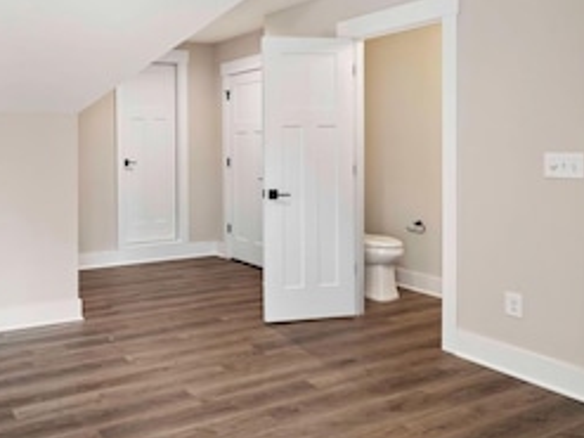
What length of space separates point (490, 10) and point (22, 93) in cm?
280

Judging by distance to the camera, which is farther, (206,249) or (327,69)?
(206,249)

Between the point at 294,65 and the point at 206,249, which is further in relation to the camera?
the point at 206,249

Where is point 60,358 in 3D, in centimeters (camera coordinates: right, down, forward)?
(-136, 82, 306)

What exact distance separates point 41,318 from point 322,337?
1878 millimetres

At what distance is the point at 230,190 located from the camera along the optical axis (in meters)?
5.79

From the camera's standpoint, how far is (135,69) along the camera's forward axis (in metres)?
3.48

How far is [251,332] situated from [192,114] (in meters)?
2.67

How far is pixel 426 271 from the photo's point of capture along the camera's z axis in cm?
507

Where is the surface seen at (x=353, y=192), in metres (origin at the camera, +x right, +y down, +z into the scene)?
(0.36, -0.22, 4.22)

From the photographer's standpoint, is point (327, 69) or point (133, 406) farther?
point (327, 69)

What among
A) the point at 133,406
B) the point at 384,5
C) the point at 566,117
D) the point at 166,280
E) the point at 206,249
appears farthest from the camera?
the point at 206,249

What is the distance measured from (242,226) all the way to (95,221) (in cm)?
152

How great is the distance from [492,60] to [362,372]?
6.02 ft

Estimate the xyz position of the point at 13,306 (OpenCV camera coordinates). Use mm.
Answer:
(-1916, 624, 3460)

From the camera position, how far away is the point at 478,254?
3.60m

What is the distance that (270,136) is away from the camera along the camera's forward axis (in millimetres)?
3873

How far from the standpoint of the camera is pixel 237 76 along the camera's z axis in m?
5.51

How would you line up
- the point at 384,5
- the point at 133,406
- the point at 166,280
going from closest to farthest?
1. the point at 133,406
2. the point at 384,5
3. the point at 166,280

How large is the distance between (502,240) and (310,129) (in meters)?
1.31

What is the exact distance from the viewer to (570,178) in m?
3.20

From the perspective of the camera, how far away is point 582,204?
3185 mm

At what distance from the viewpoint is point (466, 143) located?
355 centimetres
